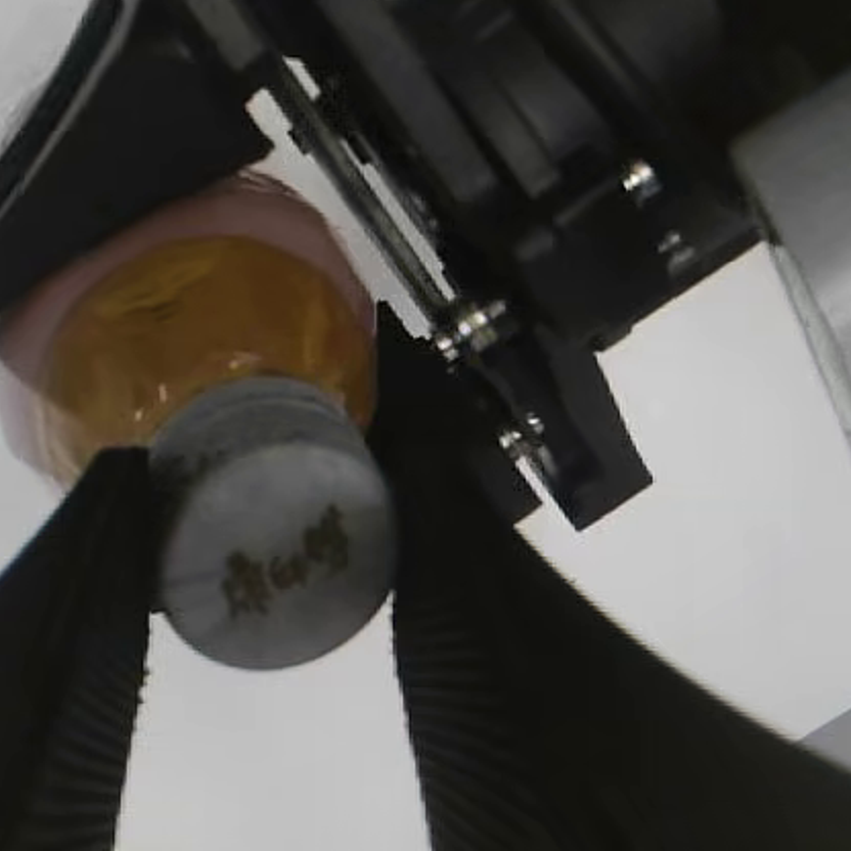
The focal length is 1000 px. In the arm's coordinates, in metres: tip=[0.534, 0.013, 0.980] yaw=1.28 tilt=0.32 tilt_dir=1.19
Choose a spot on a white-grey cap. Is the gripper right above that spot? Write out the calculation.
White-grey cap: pixel (279, 543)
Going straight down, the gripper lands at: (277, 532)
Gap right in the image ≈ -0.004 m
Gap up in the image ≈ 0.008 m
Image right, in the arm's axes = (cos(yaw), sin(yaw)) = (cos(1.28), sin(1.28)) = (0.287, 0.958)
Image up, in the arm's axes = (-sin(yaw), cos(yaw)) = (-0.958, 0.287)
Move = gap right * image right + gap up * image up = -0.004 * (0.287, 0.958) + 0.008 * (-0.958, 0.287) = (-0.009, -0.002) m
Goal = tip + move = (0.534, 0.013) + (-0.009, -0.002) = (0.525, 0.011) m
Length of the move = sqrt((-0.009)^2 + (-0.002)^2) = 0.009 m
Lined up (within 0.02 m)? 0.009 < 0.02, so yes
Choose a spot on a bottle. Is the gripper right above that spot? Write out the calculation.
Bottle: pixel (207, 340)
Going straight down, the gripper lands at: (277, 532)
Gap right in the image ≈ -0.002 m
Gap up in the image ≈ 0.016 m
Image right, in the arm's axes = (cos(yaw), sin(yaw)) = (cos(1.28), sin(1.28)) = (0.287, 0.958)
Image up, in the arm's axes = (-sin(yaw), cos(yaw)) = (-0.958, 0.287)
Move = gap right * image right + gap up * image up = -0.002 * (0.287, 0.958) + 0.016 * (-0.958, 0.287) = (-0.016, 0.003) m
Goal = tip + move = (0.534, 0.013) + (-0.016, 0.003) = (0.518, 0.016) m
Length of the move = sqrt((-0.016)^2 + 0.003^2) = 0.016 m
Lined up (within 0.02 m)? 0.016 < 0.02, so yes
